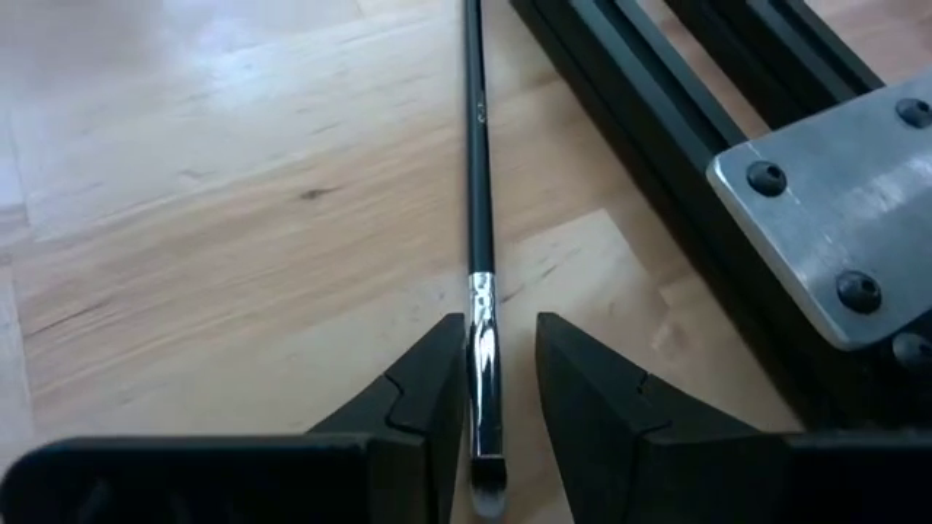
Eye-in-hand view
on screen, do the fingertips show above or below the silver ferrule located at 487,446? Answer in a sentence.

The fingertips appear above the silver ferrule located at 487,446 in the camera image.

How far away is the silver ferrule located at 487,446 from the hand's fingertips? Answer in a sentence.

Measured at the fingertips, my distance to the silver ferrule located at 487,446 is 0.9 in.

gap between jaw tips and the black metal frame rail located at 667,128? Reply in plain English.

Straight-line range from the fingertips to the black metal frame rail located at 667,128: 2.7 in.

